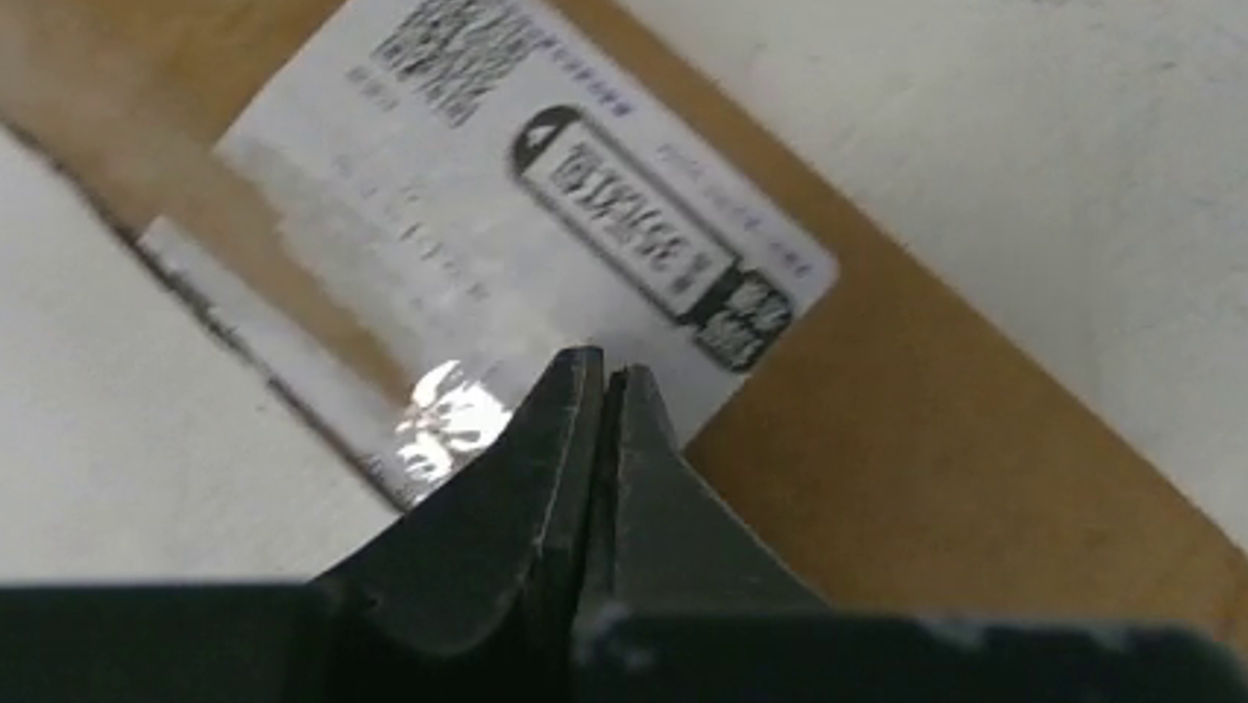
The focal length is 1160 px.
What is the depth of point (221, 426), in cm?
23.2
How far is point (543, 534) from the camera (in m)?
0.088
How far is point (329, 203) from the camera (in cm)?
15.5
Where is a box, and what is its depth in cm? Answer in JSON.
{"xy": [388, 139], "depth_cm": 15.5}
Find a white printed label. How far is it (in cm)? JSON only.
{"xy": [478, 183], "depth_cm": 15.3}
